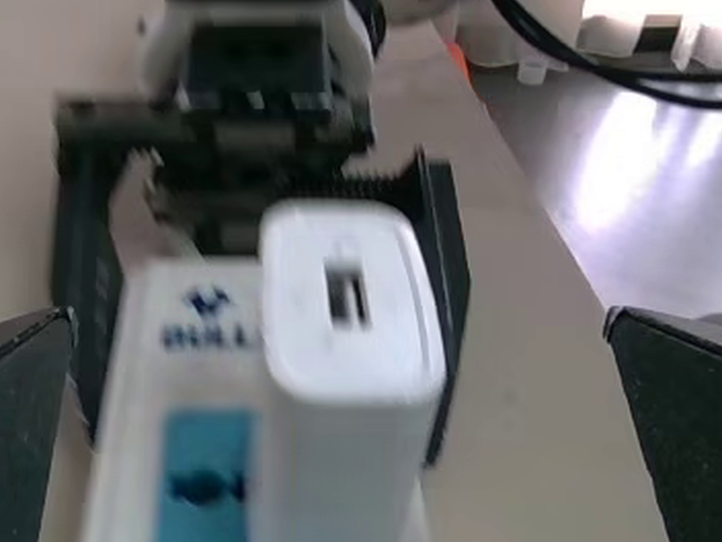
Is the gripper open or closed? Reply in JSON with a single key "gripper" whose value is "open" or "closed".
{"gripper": "open"}

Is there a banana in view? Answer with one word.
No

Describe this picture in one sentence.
A white USB power adapter stands in front of a blurry white box with dark blue lettering and a teal panel, with black mechanical parts behind them on a pale surface and the dark tips of a gripper at the left and right edges.

Am I right that point (425, 171) is closer to the camera than the spot at (171, 499), or not?
nope

